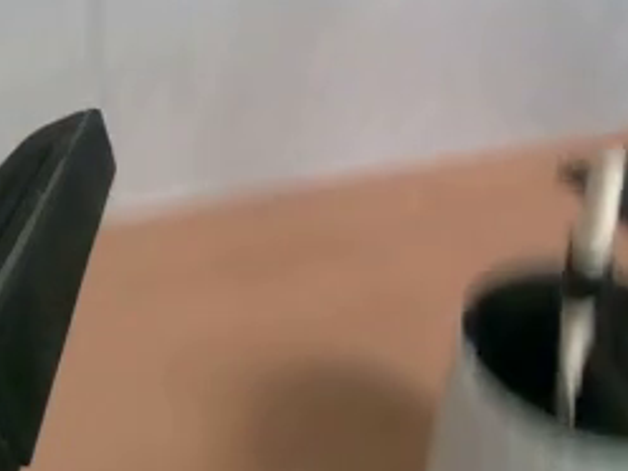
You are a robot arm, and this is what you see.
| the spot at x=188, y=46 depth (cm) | 77 |
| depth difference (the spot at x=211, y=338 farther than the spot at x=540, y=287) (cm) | 26 |
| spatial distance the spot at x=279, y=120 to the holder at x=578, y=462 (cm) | 59 |
